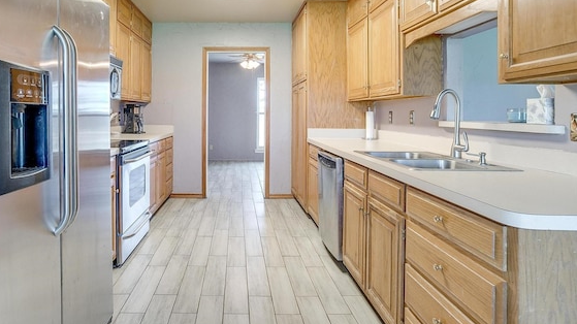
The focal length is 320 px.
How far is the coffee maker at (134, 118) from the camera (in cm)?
408.2
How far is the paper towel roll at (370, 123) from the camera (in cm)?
332.0
